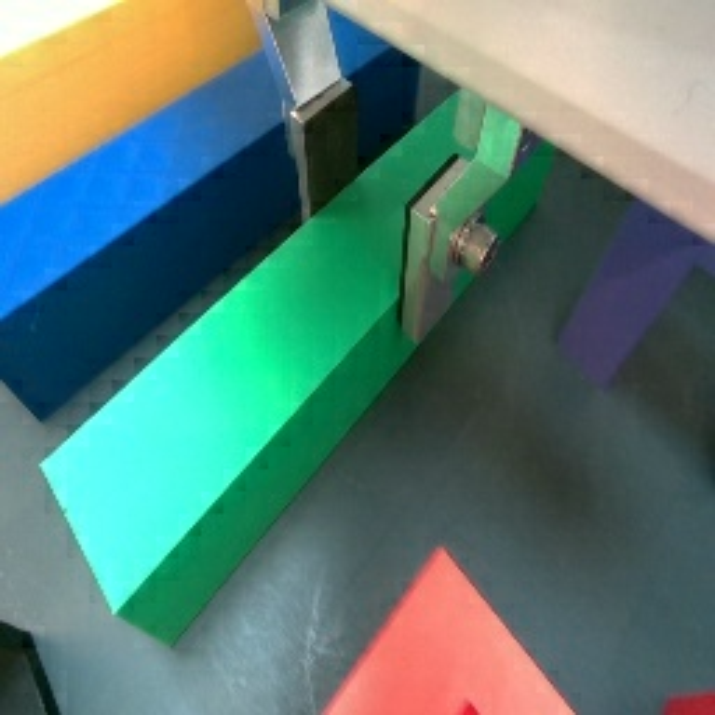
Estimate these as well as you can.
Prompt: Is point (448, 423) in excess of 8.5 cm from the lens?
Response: Yes

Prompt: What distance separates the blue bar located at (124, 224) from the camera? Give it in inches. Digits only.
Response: 5.5

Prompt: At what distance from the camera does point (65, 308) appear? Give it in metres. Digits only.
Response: 0.137

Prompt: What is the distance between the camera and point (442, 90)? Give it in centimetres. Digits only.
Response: 24.1

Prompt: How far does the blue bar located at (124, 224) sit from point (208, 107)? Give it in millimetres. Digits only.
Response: 52

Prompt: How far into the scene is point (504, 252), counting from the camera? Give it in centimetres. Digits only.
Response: 19.0

